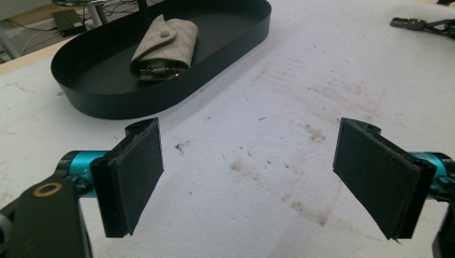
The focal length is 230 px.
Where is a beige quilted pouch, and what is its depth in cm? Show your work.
Location: (163, 55)
Edge pixels: (140, 45), (191, 56)
Size in the image = √((191 − 140)² + (56 − 45)²) = 52 px
Physical size ≈ 5.6 cm
Distance from the camera = focal length × physical size ÷ size in the image = 230 × 5.6 ÷ 52 = 24.8 cm
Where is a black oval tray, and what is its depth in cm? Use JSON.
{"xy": [114, 87], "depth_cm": 24.6}
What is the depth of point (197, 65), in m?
0.227
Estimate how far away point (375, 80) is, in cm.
25.5
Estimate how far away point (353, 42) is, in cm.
31.7
